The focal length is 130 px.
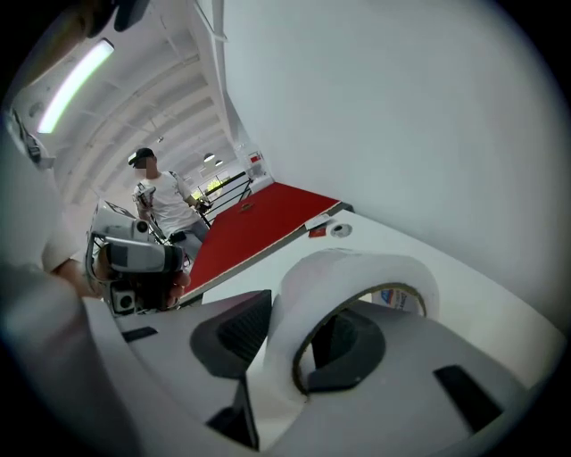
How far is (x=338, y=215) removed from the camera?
0.509m

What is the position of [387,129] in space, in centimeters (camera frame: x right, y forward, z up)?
(24.6, 22.8, 22.8)

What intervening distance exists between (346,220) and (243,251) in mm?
462

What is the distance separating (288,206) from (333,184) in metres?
0.313

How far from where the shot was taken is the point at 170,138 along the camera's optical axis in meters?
3.296

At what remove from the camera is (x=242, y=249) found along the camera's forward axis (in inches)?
24.56

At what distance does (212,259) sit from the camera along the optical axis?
67.1 cm

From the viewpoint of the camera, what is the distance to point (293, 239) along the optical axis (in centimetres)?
51.6

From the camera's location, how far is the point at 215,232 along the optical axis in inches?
41.50

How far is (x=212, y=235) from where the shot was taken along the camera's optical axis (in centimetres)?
102.5

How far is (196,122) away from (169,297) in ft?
18.979

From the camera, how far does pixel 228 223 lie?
108.6 cm

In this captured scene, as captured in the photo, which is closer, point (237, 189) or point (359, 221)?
point (359, 221)

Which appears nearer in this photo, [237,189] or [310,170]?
[310,170]

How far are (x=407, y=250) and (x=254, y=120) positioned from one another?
147.6 cm

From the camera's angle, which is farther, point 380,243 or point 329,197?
point 329,197

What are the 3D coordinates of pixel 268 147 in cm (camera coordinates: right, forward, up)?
(-15.1, 119.6, 76.8)
